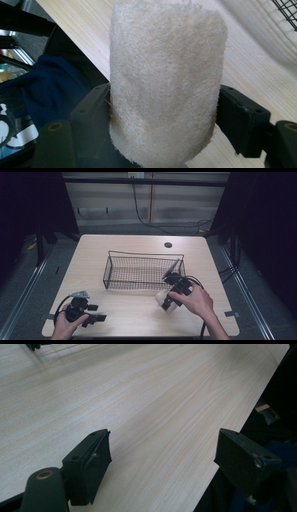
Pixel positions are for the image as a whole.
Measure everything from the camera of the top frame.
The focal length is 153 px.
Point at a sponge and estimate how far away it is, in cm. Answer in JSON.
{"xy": [164, 80], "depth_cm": 6.5}
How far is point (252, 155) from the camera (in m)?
0.071
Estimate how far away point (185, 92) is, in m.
0.069
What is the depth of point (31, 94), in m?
0.328
